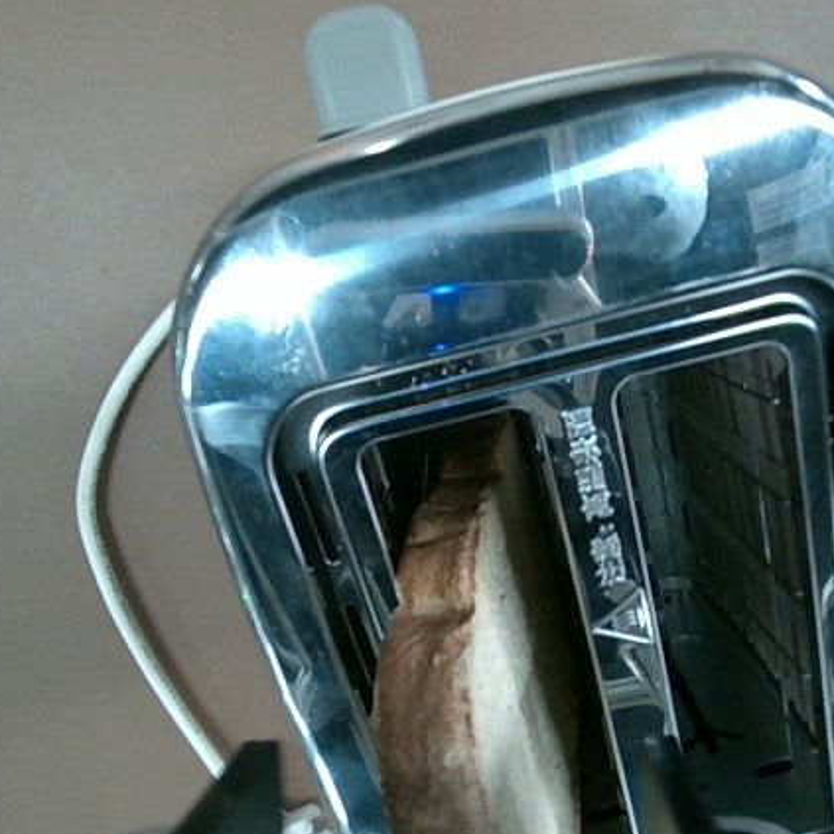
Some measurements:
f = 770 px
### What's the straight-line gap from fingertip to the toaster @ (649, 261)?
About 11.1 cm.

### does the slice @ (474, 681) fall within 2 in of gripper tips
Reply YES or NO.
YES.

